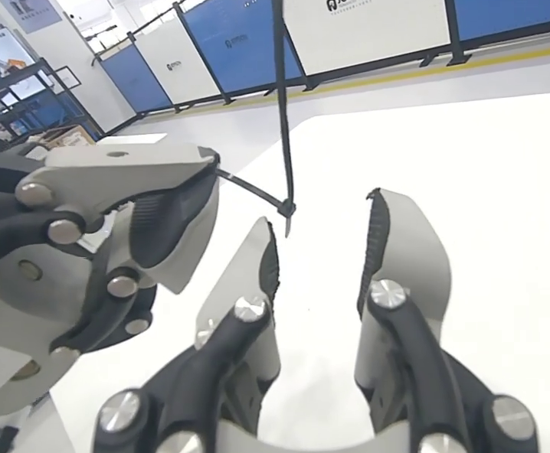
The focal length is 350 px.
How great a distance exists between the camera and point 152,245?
0.122 metres

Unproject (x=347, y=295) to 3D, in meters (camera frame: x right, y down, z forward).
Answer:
(0.067, 0.062, 0.300)

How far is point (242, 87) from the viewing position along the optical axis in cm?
309.9

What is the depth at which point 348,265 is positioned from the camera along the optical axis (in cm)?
32.5

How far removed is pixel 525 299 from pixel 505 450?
0.676 ft

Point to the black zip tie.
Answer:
(280, 70)

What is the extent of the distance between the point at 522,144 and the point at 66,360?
414mm

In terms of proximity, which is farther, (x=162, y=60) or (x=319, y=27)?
(x=162, y=60)

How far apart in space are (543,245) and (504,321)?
0.076 meters

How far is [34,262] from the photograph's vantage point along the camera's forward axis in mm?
134

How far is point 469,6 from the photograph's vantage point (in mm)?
1580

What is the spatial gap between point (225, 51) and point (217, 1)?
1.263 ft

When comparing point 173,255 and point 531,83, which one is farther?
point 531,83

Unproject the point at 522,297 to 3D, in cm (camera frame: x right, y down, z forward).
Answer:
(17.5, 5.1, 21.3)

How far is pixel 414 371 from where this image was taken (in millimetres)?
65

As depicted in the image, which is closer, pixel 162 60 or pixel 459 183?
pixel 459 183

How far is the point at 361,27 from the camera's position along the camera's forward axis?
2.028 metres

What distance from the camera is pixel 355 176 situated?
42.9cm
